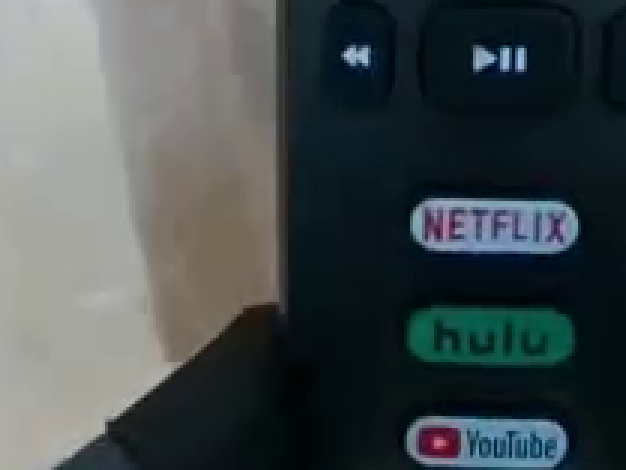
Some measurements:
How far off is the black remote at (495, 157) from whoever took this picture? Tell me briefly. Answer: Approximately 3.4 inches.
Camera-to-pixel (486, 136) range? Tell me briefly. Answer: Close to 3.3 inches.
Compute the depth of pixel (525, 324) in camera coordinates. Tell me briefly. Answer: Its depth is about 3.4 inches.
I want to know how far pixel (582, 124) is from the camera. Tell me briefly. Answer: Estimated at 3.3 inches.
